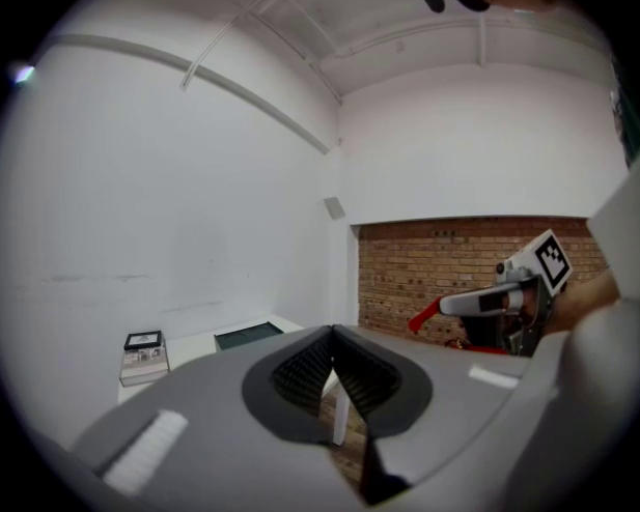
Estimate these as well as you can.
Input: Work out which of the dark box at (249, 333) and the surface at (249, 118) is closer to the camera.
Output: It's the dark box at (249, 333).
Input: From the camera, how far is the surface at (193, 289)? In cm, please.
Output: I'd estimate 58.9 cm.
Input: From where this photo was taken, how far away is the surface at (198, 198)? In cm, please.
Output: It's roughly 59.6 cm from the lens.
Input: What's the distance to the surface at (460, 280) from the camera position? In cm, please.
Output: The depth is 96.3 cm.
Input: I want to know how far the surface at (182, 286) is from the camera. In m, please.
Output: The depth is 0.550 m.
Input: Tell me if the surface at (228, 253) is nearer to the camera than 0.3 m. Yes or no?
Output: no
